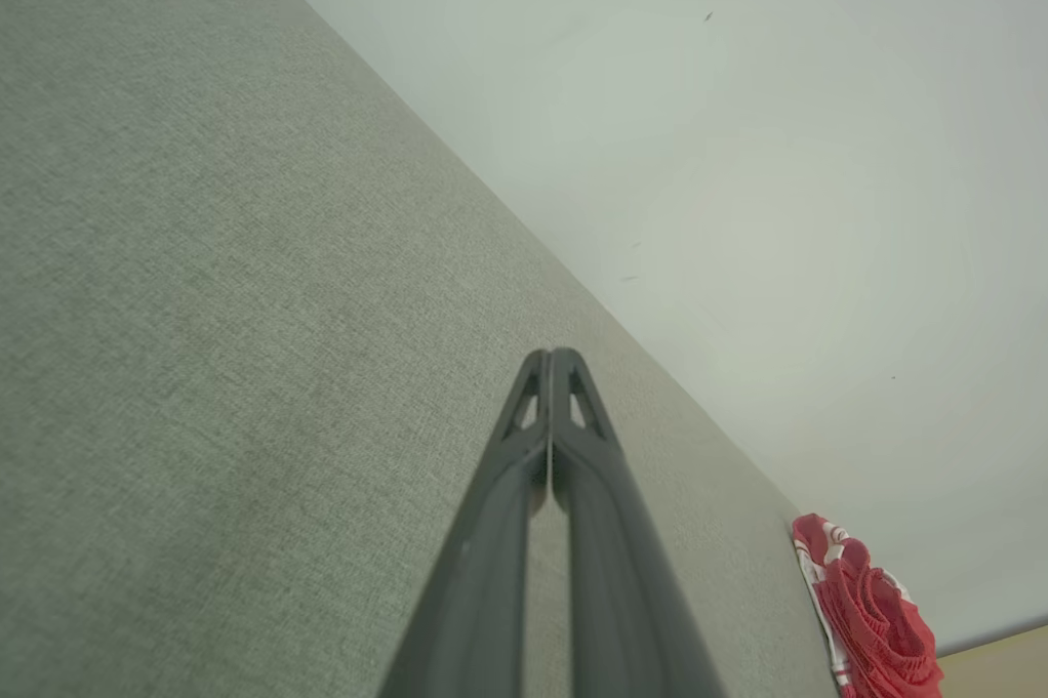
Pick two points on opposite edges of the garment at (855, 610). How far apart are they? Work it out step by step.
Real size ≈ 8.8 cm
Edge pixels: (820, 622), (907, 595)
Apparent size = √((907 − 820)² + (622 − 595)²) = 91 px
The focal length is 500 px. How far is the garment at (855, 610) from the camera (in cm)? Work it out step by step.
Depth = focal length × real size ÷ apparent size = 500 × 8.8 ÷ 91 = 48.4 cm
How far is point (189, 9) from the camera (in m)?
0.291
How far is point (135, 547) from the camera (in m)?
0.140
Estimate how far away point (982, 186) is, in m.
0.591
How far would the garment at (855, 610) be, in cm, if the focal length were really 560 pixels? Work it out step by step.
Depth = focal length × real size ÷ apparent size = 560 × 8.8 ÷ 91 = 54.2 cm
